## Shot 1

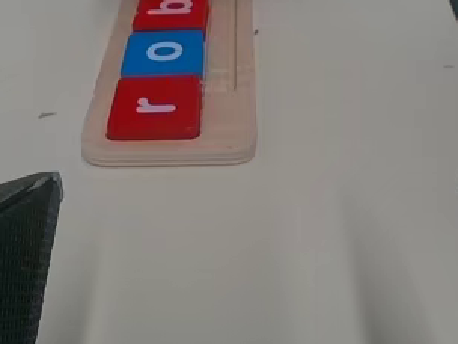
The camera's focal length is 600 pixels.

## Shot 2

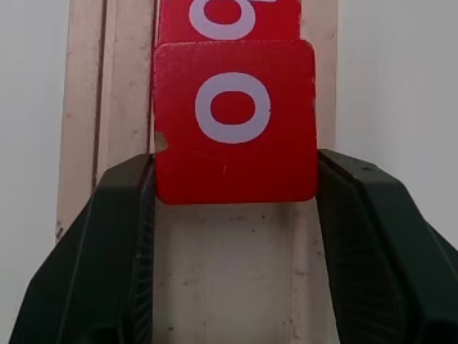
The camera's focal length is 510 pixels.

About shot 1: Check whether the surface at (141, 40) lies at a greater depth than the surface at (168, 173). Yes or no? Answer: Yes.
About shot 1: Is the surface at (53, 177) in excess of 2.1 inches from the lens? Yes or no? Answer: Yes.
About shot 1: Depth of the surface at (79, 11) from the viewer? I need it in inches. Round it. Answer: 11 inches.
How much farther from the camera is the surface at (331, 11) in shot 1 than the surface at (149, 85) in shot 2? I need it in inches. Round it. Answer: 6 inches.
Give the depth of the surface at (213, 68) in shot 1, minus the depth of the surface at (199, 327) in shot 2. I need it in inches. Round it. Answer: 5 inches.
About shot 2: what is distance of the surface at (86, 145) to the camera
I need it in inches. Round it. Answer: 4 inches.
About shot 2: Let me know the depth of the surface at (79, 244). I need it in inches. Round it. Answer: 3 inches.
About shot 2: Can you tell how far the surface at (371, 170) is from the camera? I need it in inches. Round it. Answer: 3 inches.
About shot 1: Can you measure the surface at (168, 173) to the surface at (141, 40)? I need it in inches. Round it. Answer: 3 inches.
